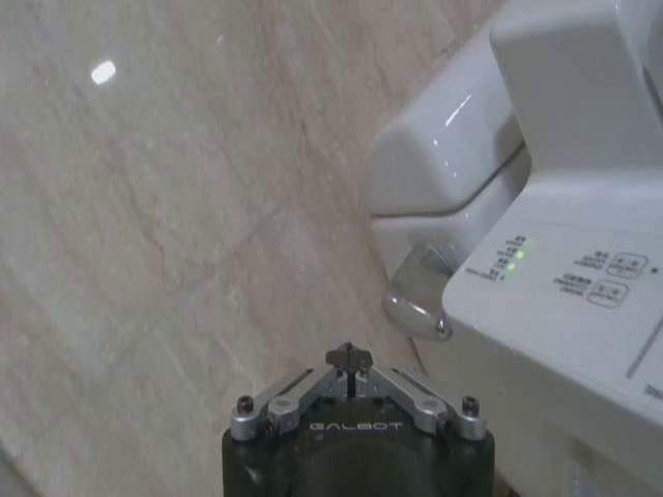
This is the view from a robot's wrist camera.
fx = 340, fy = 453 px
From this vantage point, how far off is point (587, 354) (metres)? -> 0.128 metres from the camera.
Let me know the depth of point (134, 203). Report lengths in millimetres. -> Point (134, 203) sits about 329 millimetres away.
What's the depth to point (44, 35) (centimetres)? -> The depth is 30.5 centimetres.
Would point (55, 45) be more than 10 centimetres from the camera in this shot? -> Yes
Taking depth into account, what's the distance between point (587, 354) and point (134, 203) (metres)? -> Approximately 0.366 metres.
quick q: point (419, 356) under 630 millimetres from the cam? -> Yes
